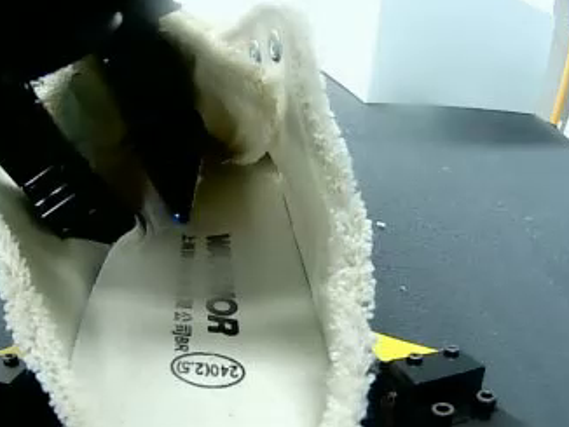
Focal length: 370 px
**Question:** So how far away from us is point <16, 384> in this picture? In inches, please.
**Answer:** Approximately 2.1 inches.

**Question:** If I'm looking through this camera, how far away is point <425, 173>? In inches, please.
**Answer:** Maybe 9.2 inches.

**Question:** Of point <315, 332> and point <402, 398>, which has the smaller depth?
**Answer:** Should be point <402, 398>.

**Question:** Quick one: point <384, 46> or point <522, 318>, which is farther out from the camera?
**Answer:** That's point <384, 46>.

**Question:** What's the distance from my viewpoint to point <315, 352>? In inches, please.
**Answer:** Close to 3.7 inches.

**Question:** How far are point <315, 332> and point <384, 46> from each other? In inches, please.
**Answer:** Approximately 10.9 inches.

